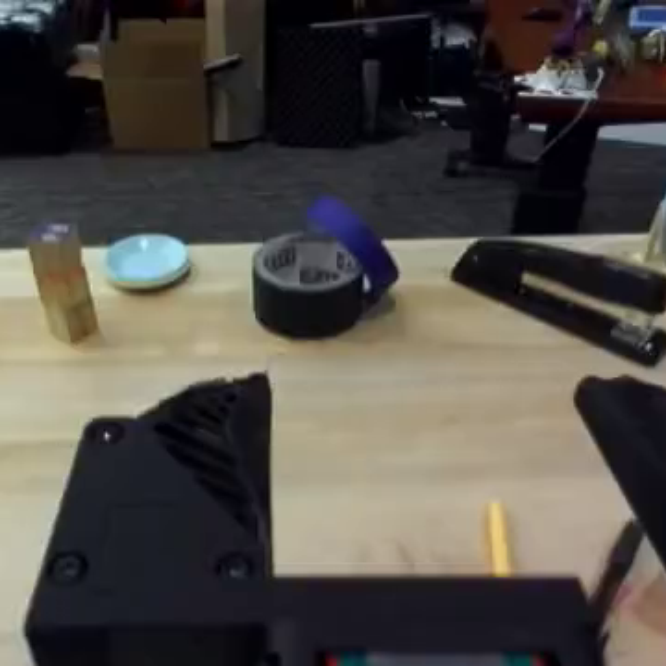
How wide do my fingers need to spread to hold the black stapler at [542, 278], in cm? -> My estimate is 6.2 centimetres.
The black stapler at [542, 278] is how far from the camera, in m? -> It's roughly 0.559 metres from the lens.
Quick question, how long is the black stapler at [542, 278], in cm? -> around 15.7 centimetres
